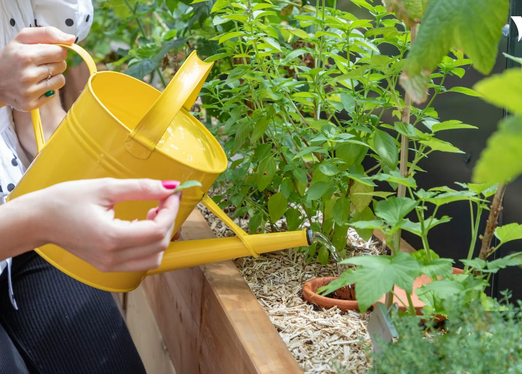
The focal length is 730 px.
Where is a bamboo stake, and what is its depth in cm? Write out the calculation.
Position in the image: (404, 157)
Edge pixels: (387, 308), (416, 23)
Apparent size = √((416 - 387)² + (308 - 23)²) = 286 px
True size ≈ 35.3 cm
Depth = focal length · true size / apparent size = 730 · 35.3 / 286 = 90.1 cm
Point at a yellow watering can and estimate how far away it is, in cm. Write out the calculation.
Position in the image: (142, 151)
Edge pixels: (67, 47), (255, 256)
Apparent size = √((255 - 67)² + (256 - 47)²) = 281 px
True size ≈ 36.2 cm
Depth = focal length · true size / apparent size = 730 · 36.2 / 281 = 94.0 cm
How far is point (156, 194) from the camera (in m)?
0.777
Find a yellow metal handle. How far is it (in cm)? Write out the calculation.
Position in the image: (37, 111)
Edge pixels: (37, 150), (85, 50)
Apparent size = √((85 - 37)² + (150 - 50)²) = 111 px
True size ≈ 15.7 cm
Depth = focal length · true size / apparent size = 730 · 15.7 / 111 = 103.3 cm
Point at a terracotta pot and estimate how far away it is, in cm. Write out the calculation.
Position in the image: (349, 297)
Edge pixels: (303, 294), (461, 272)
Apparent size = √((461 - 303)² + (294 - 272)²) = 160 px
True size ≈ 23.7 cm
Depth = focal length · true size / apparent size = 730 · 23.7 / 160 = 108.1 cm
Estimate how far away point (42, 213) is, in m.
0.796
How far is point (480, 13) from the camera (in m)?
0.722
